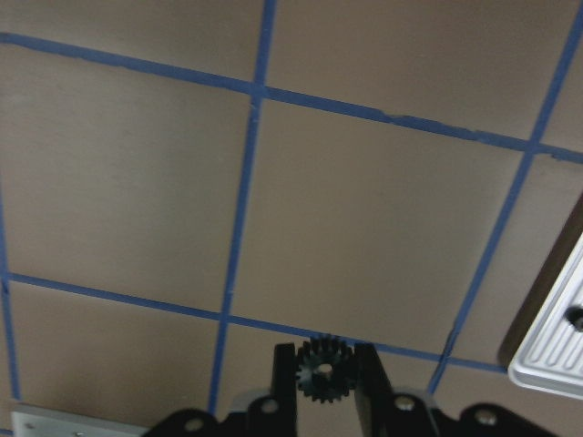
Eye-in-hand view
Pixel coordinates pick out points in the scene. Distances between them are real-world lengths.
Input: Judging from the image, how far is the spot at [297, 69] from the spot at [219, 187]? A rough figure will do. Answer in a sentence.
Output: I'd say 0.13 m.
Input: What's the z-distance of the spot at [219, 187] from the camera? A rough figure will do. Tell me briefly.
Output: Somewhere near 0.41 m.
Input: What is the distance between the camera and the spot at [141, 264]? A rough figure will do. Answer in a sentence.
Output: That's 0.45 m.
